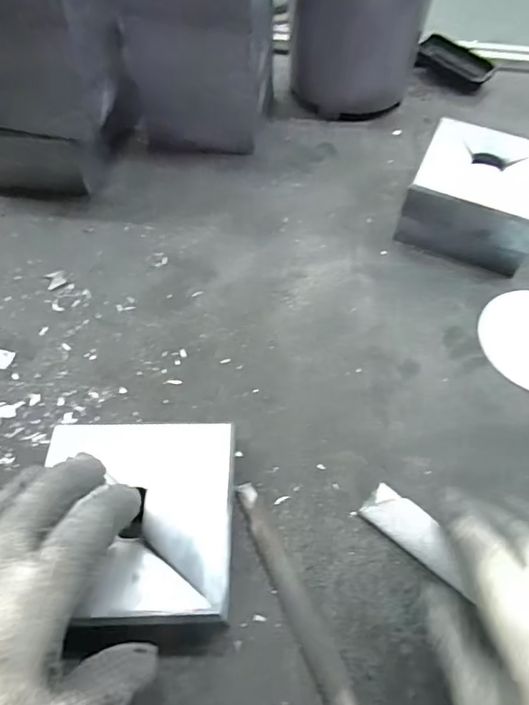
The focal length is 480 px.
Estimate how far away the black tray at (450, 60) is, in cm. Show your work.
Edge pixels: (419, 44), (486, 82)
True size: about 11.0 cm
Apparent size = sqrt((486 - 419)^2 + (82 - 44)^2) = 77 px
Depth = focal length * true size / apparent size = 480 * 11.0 / 77 = 68.6 cm
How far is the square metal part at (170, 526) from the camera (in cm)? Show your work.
Edge pixels: (136, 424), (136, 625)
True size: about 13.2 cm
Apparent size = 625 - 424 = 201 px
Depth = focal length * true size / apparent size = 480 * 13.2 / 201 = 31.5 cm
